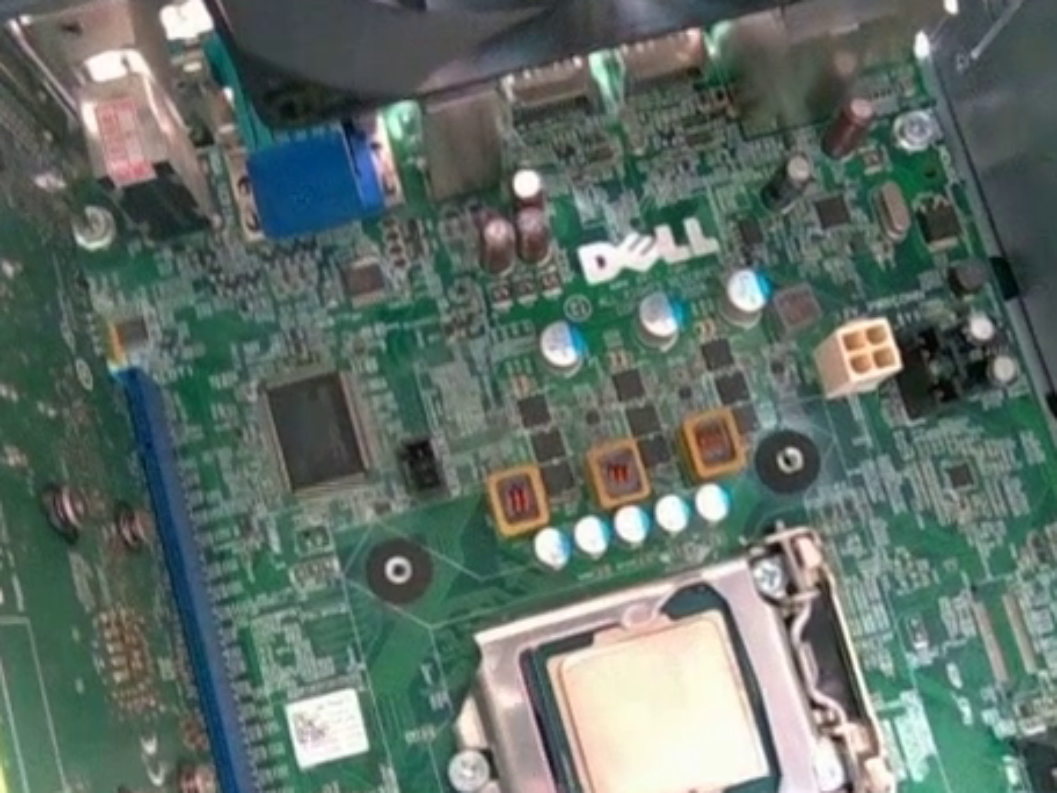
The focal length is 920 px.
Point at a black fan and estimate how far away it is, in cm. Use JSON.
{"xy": [332, 40], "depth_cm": 11.2}
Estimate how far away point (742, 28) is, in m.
0.164
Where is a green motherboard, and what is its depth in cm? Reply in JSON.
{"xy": [358, 379], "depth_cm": 17.2}
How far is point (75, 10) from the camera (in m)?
0.138
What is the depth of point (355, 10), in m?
0.112
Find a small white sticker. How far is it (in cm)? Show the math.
Position in the image: (325, 724)
Edges: (292, 737), (362, 719)
Size in the image = √((362 - 292)² + (737 - 719)²) = 72 px
True size ≈ 1.3 cm
Depth = focal length · true size / size in the image = 920 · 1.3 / 72 = 16.6 cm
